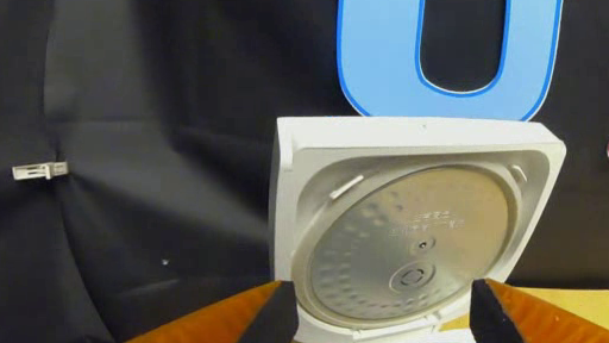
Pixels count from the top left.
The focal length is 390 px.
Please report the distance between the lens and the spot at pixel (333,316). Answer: Approximately 31.6 cm.
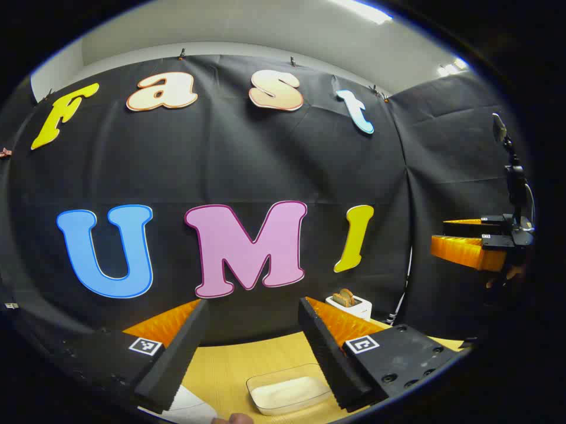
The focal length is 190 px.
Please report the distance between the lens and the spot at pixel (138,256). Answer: Approximately 37.4 cm.
